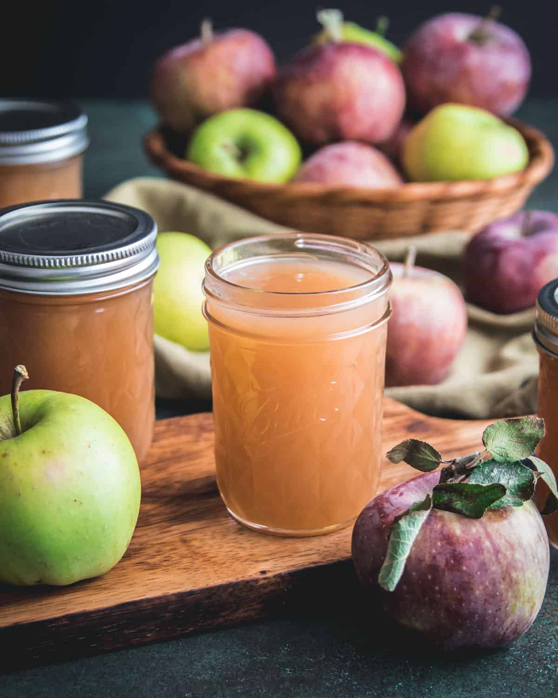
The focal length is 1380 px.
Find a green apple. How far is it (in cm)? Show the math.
Location: (461, 145)
Endpoints: (403, 146), (526, 145)
Size in the image = sqrt((526 - 403)^2 + (146 - 145)^2) = 123 px
Physical size ≈ 7.1 cm
Depth = focal length * physical size / size in the image = 1380 * 7.1 / 123 = 79.7 cm
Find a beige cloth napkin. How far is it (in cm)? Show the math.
Location: (472, 372)
Endpoints: (106, 195), (535, 376)
Size in the image = sqrt((535 - 106)^2 + (376 - 195)^2) = 466 px
Physical size ≈ 24.3 cm
Depth = focal length * physical size / size in the image = 1380 * 24.3 / 466 = 72.0 cm
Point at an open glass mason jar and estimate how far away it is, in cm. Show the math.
Location: (298, 378)
Endpoints: (298, 235), (298, 534)
Size in the image = 534 - 235 = 299 px
Physical size ≈ 11.8 cm
Depth = focal length * physical size / size in the image = 1380 * 11.8 / 299 = 54.5 cm
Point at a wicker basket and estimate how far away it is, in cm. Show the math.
Location: (367, 203)
Endpoints: (149, 156), (523, 200)
Size in the image = sqrt((523 - 149)^2 + (200 - 156)^2) = 377 px
Physical size ≈ 20.8 cm
Depth = focal length * physical size / size in the image = 1380 * 20.8 / 377 = 76.1 cm
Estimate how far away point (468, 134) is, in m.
0.787
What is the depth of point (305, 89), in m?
0.808
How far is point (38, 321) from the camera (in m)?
0.549
